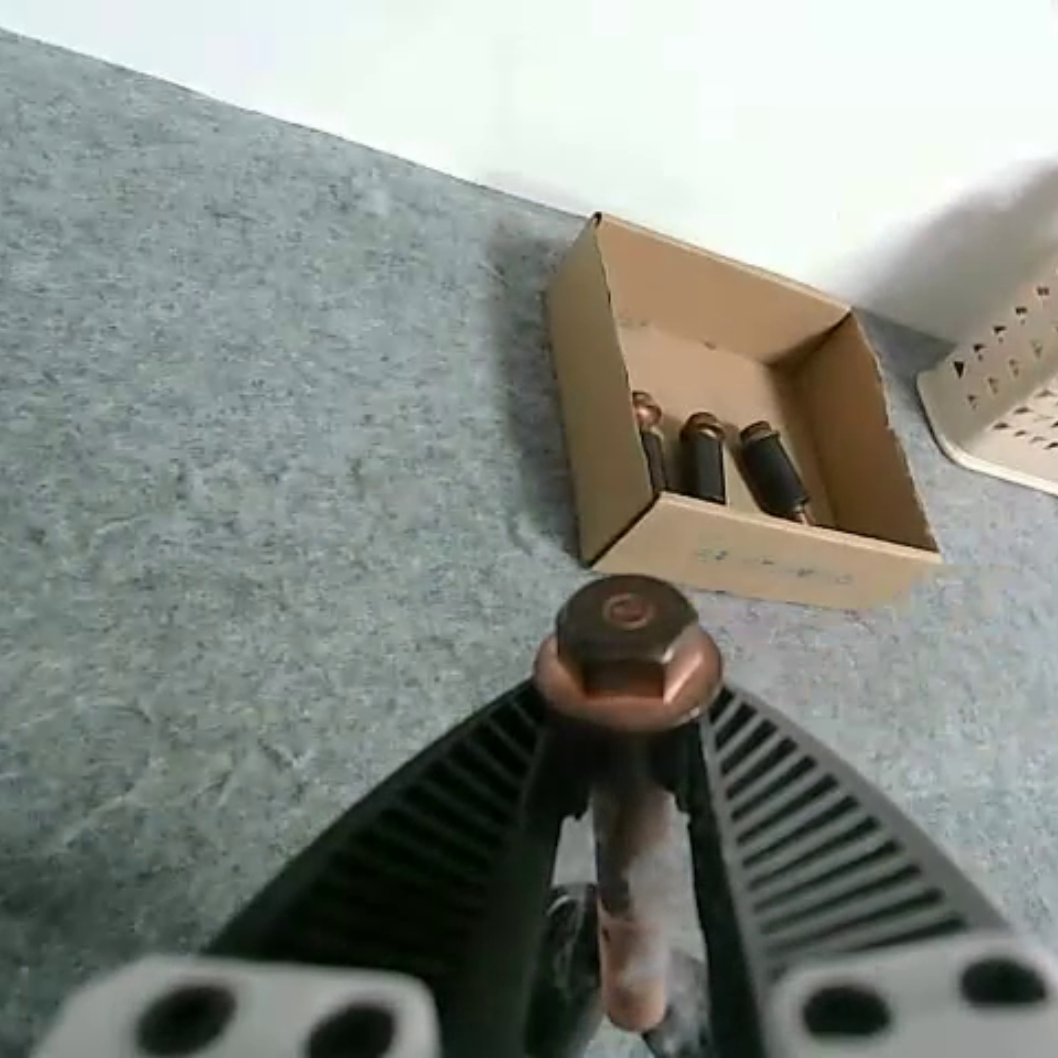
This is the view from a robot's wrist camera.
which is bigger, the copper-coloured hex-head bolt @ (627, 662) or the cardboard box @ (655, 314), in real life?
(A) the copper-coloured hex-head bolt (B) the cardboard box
B
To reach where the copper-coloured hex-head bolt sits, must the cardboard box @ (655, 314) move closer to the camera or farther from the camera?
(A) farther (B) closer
B
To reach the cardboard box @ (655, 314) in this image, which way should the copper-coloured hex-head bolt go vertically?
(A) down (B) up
B
